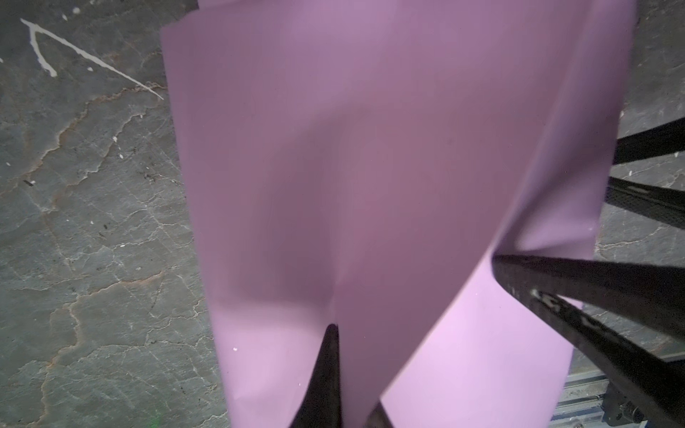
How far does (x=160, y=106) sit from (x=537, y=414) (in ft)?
0.842

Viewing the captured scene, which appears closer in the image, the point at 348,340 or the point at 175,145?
the point at 348,340

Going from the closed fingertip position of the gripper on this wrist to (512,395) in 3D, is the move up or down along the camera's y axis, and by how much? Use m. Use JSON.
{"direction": "down", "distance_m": 0.035}

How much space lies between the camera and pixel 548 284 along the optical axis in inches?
3.15

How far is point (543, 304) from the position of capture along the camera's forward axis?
0.086 meters

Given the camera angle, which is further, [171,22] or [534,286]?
[171,22]

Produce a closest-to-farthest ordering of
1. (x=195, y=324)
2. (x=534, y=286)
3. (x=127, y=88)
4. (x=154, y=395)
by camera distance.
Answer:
(x=534, y=286) → (x=127, y=88) → (x=195, y=324) → (x=154, y=395)

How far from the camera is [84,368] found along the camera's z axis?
0.204 metres

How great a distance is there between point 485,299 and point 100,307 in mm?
263

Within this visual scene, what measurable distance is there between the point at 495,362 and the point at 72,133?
255 millimetres

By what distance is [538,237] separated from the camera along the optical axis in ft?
0.316

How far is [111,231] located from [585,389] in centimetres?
46.2

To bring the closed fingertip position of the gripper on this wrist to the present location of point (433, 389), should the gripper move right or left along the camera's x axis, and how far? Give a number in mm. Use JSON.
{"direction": "right", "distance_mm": 43}

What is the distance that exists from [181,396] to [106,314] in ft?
0.328

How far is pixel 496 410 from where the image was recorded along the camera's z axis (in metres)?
0.115

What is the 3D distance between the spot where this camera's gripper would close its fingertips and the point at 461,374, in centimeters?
6.1

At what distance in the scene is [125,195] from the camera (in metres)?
0.156

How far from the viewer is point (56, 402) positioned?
8.49 inches

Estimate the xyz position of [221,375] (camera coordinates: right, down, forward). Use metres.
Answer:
(-0.109, 0.146, 0.216)

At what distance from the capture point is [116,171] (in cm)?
15.1

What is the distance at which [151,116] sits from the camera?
5.57 inches

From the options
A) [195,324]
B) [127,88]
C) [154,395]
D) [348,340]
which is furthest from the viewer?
[154,395]

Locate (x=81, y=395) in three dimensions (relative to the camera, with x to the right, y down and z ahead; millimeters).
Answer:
(-233, 161, 214)

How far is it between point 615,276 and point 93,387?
356 millimetres

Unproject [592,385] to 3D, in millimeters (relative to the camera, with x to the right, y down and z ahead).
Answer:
(267, 182, 255)

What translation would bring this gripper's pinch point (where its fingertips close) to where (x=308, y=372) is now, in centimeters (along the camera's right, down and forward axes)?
(-2.1, 5.0, 5.8)
